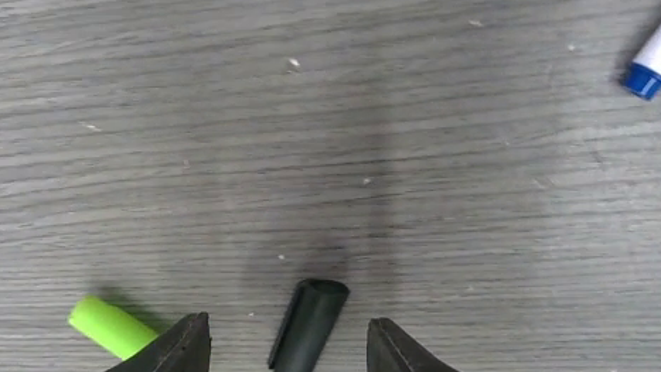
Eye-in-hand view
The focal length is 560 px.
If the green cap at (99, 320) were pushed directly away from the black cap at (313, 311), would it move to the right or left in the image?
left
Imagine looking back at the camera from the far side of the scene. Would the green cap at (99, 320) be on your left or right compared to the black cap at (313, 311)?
right
